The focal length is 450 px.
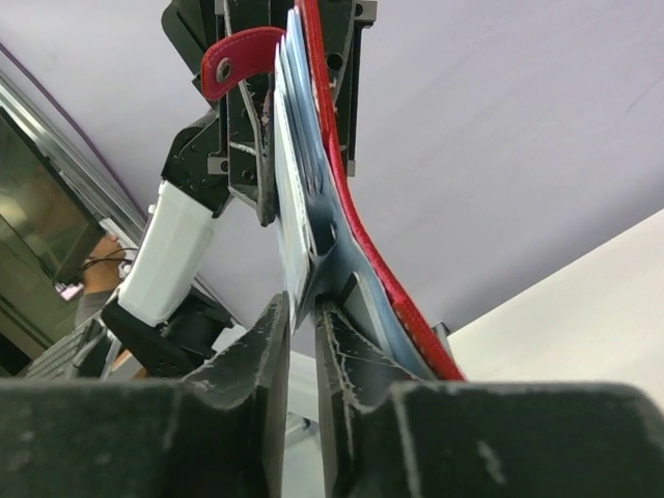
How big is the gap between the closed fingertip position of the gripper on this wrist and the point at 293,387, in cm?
33.7

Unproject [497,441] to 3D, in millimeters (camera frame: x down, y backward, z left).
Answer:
(14, -32, -12)

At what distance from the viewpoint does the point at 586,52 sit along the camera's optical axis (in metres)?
0.62

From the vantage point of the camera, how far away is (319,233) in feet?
0.44

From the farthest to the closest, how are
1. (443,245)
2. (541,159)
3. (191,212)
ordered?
(443,245), (541,159), (191,212)

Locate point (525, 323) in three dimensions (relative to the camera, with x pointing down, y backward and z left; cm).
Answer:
(10.6, -65.8, -27.7)

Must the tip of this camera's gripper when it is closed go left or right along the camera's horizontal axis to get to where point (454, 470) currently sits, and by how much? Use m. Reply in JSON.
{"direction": "right", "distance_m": 0.019}

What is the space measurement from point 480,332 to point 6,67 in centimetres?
83.0

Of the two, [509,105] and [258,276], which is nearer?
[509,105]

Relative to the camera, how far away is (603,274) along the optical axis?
630 mm

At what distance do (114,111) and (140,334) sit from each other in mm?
405

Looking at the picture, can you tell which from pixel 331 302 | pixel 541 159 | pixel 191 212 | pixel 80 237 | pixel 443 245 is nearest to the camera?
pixel 331 302

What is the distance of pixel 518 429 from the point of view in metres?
0.03

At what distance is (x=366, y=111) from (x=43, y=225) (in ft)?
1.74

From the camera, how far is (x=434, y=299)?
777 millimetres

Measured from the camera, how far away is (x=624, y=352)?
51.8 centimetres

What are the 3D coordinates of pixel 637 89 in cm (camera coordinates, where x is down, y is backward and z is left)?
(-21.8, -63.4, -41.7)

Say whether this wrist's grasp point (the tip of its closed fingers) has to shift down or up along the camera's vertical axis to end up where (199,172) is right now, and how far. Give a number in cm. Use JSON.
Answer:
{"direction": "up", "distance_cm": 7.6}

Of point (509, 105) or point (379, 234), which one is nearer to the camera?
point (509, 105)

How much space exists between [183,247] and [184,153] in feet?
0.32

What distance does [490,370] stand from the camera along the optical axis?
631mm

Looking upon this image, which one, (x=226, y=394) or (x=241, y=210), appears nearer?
(x=226, y=394)

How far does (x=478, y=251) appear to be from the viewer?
738 mm

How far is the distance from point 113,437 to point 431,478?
0.02m

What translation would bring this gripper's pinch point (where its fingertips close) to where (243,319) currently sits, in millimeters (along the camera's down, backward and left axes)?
(110, -660, 152)

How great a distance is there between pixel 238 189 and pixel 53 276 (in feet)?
2.38

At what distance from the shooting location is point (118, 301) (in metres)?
0.44
